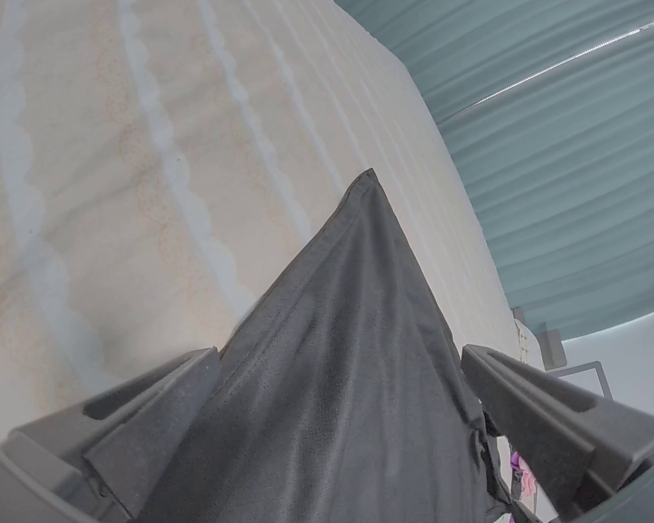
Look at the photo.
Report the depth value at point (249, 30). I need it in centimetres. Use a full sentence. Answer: From the lens, point (249, 30) is about 19.8 cm away.
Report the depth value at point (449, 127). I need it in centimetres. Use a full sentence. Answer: From the lens, point (449, 127) is about 132.2 cm away.
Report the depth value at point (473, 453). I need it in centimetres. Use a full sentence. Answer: From the lens, point (473, 453) is about 32.4 cm away.
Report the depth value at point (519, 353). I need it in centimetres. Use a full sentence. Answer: From the lens, point (519, 353) is about 109.2 cm away.
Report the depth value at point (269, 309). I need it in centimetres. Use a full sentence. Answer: From the lens, point (269, 309) is about 15.1 cm away.
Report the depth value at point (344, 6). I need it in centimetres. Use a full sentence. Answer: From the lens, point (344, 6) is about 127.6 cm away.
